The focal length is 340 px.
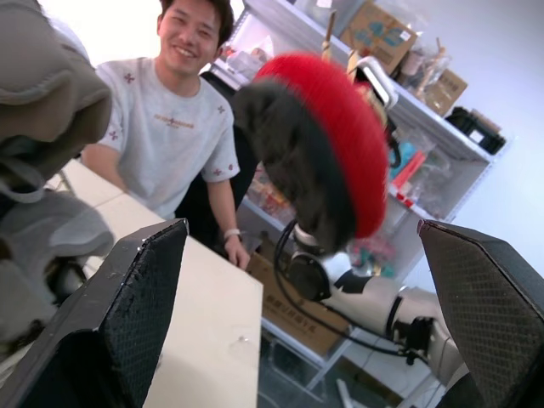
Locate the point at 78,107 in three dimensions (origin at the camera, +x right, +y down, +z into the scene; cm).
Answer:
(-10.0, -4.9, 17.1)

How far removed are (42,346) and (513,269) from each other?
89 mm

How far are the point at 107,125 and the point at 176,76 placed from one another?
77.2 centimetres

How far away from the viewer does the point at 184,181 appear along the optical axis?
3.344 ft

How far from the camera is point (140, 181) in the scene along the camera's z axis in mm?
955

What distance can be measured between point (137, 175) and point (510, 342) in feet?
3.241

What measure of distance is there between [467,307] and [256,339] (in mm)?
552

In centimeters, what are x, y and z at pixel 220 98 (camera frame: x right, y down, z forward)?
(-15.8, -31.6, 100.8)

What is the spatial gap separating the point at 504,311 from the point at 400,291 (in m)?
0.350

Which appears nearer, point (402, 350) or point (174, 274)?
point (174, 274)

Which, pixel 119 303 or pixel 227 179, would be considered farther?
pixel 227 179

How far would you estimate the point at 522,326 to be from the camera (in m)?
0.062

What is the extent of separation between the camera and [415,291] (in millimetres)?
386

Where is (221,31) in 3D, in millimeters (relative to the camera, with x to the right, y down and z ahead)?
(-141, -468, 907)

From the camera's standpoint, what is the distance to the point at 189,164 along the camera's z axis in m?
1.004

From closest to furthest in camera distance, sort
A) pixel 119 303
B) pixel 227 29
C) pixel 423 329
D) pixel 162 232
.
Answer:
pixel 119 303, pixel 162 232, pixel 423 329, pixel 227 29

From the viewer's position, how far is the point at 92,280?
2.56 inches

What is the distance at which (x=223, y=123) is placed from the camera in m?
1.029

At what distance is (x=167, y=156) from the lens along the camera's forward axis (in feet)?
3.159

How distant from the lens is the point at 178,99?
93.2 centimetres

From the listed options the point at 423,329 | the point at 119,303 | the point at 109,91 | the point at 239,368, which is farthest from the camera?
the point at 239,368

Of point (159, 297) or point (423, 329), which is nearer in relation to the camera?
point (159, 297)

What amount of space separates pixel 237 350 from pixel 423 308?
0.295 m
